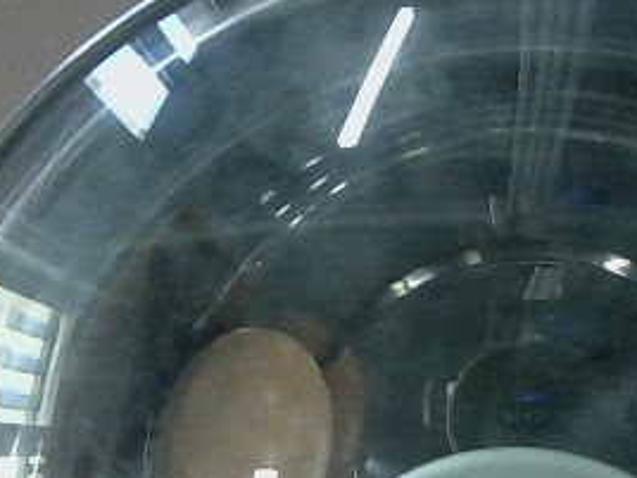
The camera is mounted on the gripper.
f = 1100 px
- What is the depth value of pixel (x=559, y=41)? Give it in centimeters. Round it. Tell me briefly.
- Roughly 23 cm from the viewpoint.
- What is the depth value of pixel (x=559, y=8)? Give it in centimeters. Round it. Tell me briefly.
- Roughly 22 cm from the viewpoint.
- What is the depth value of pixel (x=424, y=236)? Give it in centimeters. Round it. Tell me briefly.
- Roughly 28 cm from the viewpoint.
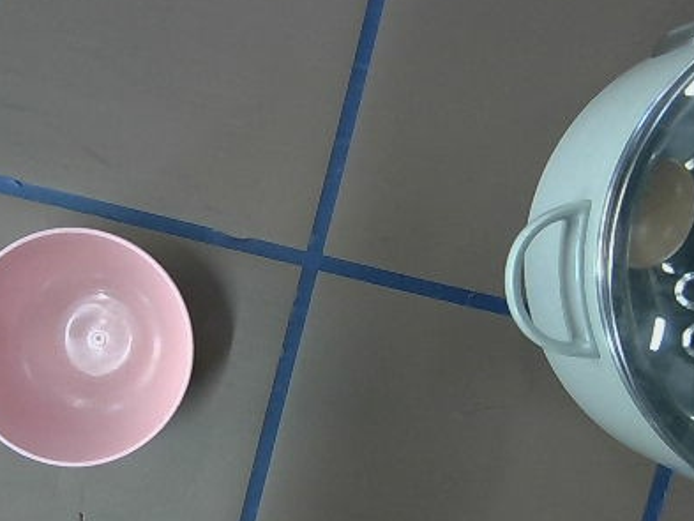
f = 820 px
- What is the depth value of pixel (x=248, y=405)? Give it in centimeters. Round it. Tell me briefly.
- Roughly 50 cm from the viewpoint.
- What is the depth value of pixel (x=399, y=50)? Give it in centimeters. Round it. Tell me briefly.
- Roughly 51 cm from the viewpoint.
- What is the depth value of pixel (x=179, y=41)? Give it in centimeters. Round it. Tell me briefly.
- Roughly 50 cm from the viewpoint.
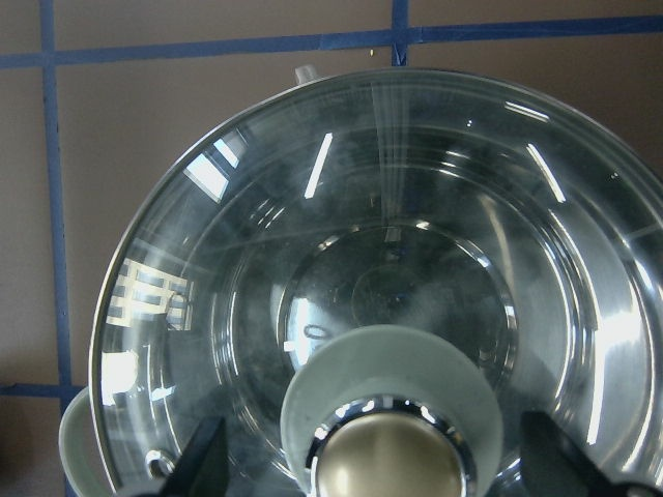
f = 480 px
- What is the depth value of pixel (x=484, y=50)? Give it in centimeters. Round it. Tell me briefly.
- Roughly 29 cm from the viewpoint.
- What is the depth value of pixel (x=333, y=403)? Give it in centimeters. Round it. Tell me briefly.
- Roughly 15 cm from the viewpoint.
- What is the depth value of pixel (x=28, y=167)? Give it in centimeters. Round it. Tell me briefly.
- Roughly 34 cm from the viewpoint.
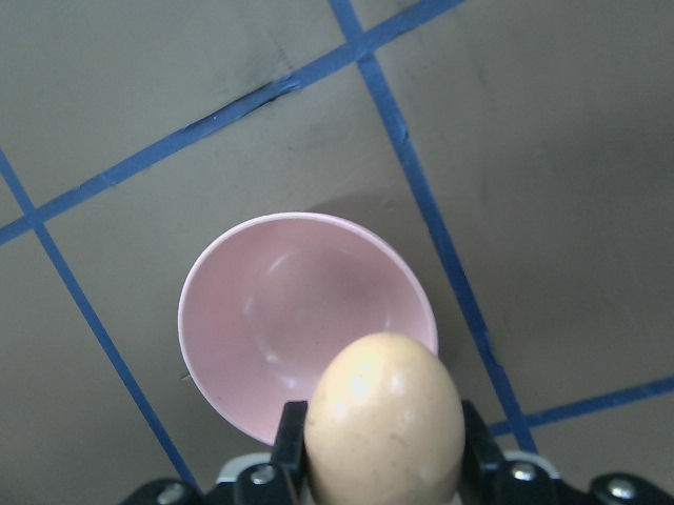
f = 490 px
- What is the depth value of pixel (x=516, y=383)? Give it in centimeters. Round it. Tell me briefly.
- Roughly 29 cm from the viewpoint.
- What is the depth value of pixel (x=209, y=204)? Give it in centimeters. Round it. Tell me briefly.
- Roughly 30 cm from the viewpoint.
- What is the depth value of pixel (x=91, y=199)? Give it in centimeters. Round it. Tell me briefly.
- Roughly 31 cm from the viewpoint.
